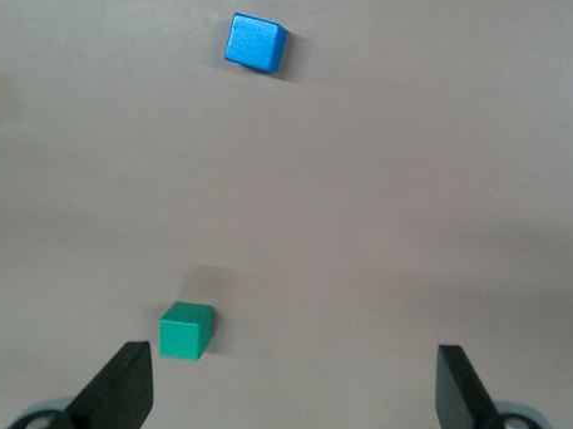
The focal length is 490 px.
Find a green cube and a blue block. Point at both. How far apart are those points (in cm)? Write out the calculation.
Green cube: pixel (187, 323), depth: about 56.9 cm
Blue block: pixel (257, 40), depth: about 49.9 cm
Difference across the image: about 32.5 cm
Depth difference = 56.9 - 49.9 = 7.0 cm
Distance = sqrt(difference across the image^2 + depth difference^2) = sqrt(32.5^2 + 7.0^2) = 33.2 cm
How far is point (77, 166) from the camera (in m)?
0.593
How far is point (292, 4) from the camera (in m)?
0.540
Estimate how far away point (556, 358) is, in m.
0.598
